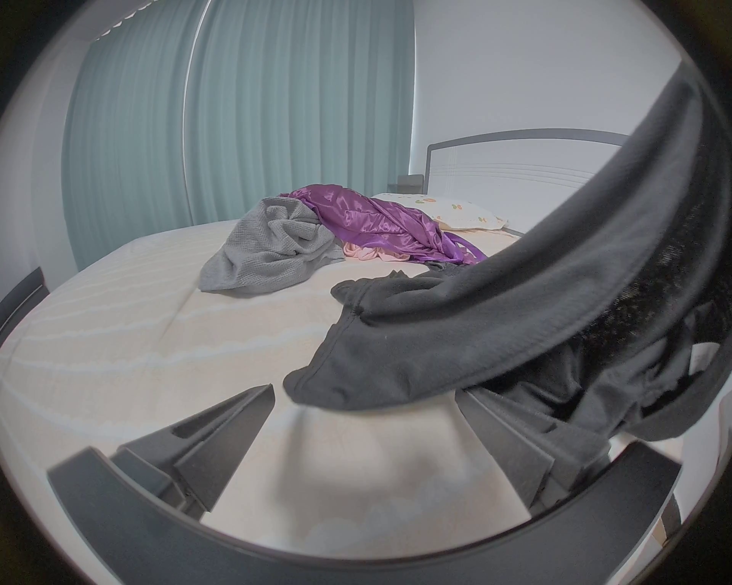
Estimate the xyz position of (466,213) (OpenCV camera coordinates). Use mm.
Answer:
(385, -304, 675)

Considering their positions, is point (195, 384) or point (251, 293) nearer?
point (195, 384)

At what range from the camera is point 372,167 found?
1379 millimetres

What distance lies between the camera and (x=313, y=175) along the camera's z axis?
1254 millimetres

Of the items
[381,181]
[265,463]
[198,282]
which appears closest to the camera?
[265,463]

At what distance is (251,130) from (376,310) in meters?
1.573

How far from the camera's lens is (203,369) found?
130 mm

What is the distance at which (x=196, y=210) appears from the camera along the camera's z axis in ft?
3.576

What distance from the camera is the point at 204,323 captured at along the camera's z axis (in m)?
0.179

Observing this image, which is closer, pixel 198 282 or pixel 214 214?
pixel 198 282

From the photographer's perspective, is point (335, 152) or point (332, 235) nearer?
point (332, 235)

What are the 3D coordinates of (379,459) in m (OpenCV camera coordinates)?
(0.008, 0.093, 0.089)

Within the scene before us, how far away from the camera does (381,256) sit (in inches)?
14.41

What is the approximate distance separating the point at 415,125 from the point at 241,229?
5.307 ft

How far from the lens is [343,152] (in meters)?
1.233

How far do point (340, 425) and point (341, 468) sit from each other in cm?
2.7

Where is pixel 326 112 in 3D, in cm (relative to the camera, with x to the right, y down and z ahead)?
(-27.2, -124.5, 105.4)

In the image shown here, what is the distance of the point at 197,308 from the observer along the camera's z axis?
0.663 ft

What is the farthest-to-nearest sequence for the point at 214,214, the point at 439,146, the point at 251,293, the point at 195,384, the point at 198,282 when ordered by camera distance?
the point at 214,214
the point at 439,146
the point at 198,282
the point at 251,293
the point at 195,384

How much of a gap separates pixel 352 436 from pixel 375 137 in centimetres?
170.7

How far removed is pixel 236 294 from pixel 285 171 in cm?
132.8

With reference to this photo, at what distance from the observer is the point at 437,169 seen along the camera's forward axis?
1.054 m

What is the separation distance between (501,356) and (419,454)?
0.073m
